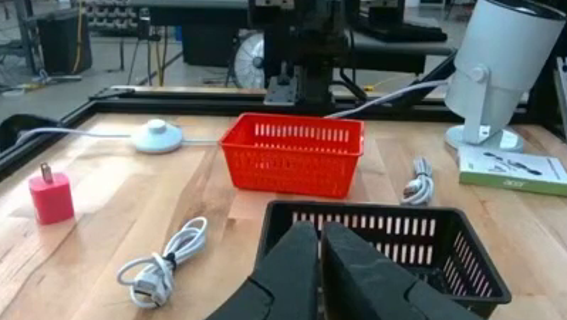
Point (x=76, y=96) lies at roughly 302 cm from the camera.
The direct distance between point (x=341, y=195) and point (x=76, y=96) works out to 293 cm.
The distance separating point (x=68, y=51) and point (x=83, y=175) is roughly 327 cm.
